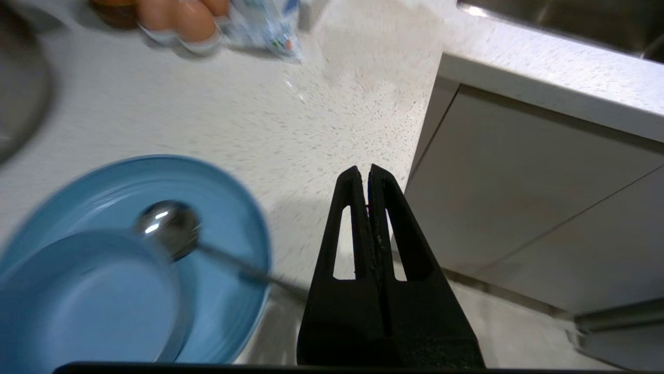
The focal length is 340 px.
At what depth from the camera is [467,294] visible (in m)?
1.137

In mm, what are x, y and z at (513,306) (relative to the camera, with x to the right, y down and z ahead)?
(604, 382, 1117)

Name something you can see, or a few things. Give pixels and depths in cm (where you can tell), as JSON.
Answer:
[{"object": "round blue bowl", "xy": [88, 306]}, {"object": "silver spoon", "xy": [167, 227], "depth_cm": 27.4}, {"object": "plate", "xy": [228, 218]}]

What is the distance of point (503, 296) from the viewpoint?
1131 mm

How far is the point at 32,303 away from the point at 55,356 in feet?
0.133

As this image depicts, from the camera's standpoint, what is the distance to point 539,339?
1.069m

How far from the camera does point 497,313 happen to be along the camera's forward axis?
1105mm

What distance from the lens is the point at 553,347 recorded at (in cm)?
105.8

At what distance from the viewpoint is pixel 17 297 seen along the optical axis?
0.724ft

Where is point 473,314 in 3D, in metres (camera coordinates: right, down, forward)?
(0.467, 0.405, 1.106)

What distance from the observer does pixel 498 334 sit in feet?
3.530

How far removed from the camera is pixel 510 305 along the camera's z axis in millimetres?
1119
